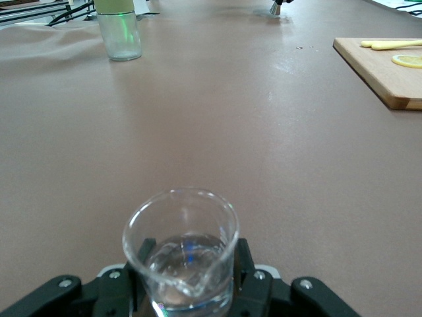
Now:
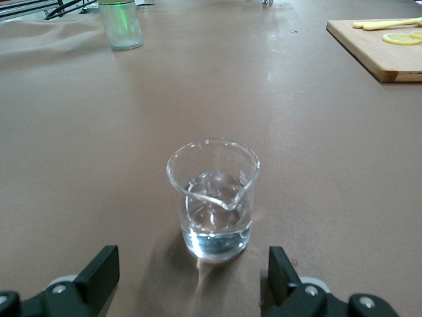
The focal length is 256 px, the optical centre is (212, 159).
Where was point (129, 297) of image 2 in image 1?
out of view
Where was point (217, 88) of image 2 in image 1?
[214, 108]
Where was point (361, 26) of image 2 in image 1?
[370, 45]
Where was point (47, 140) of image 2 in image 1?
[22, 162]
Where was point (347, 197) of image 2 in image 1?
[351, 254]
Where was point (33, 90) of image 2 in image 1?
[20, 101]
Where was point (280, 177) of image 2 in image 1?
[274, 223]
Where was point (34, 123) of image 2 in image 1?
[13, 140]
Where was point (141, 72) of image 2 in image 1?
[136, 86]
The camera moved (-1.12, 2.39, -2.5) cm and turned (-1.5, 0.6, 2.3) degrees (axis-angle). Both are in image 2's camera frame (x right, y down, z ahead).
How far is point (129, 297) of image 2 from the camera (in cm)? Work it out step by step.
In image 1: out of view, so can't triangulate
Estimated depth ≈ 13.9 cm
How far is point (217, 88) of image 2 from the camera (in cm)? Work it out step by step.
In image 1: (214, 108)
Lens distortion: small
Without the rotation = (214, 108) rotated by (1.5, -0.6, -2.3) degrees = (209, 101)
Shift in y = 101 − 88 = 13 px
Pixels from centre = 101 − 159 = -58 px
Depth = (focal length × move down − pixels from centre × move ahead) / shift = (256 × 2.39 − (-58) × (-2.5)) / 13 = (611.84 − 145) / 13 = 466.84 / 13 = 35.9 cm
